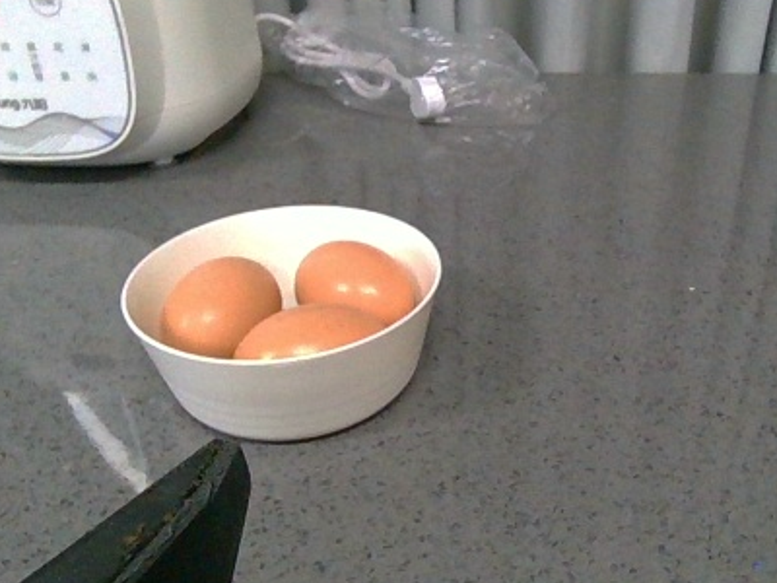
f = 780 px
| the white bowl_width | 103 mm |
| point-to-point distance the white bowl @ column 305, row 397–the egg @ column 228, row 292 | 60 mm |
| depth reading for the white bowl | 257 mm |
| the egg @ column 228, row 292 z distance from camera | 290 mm |
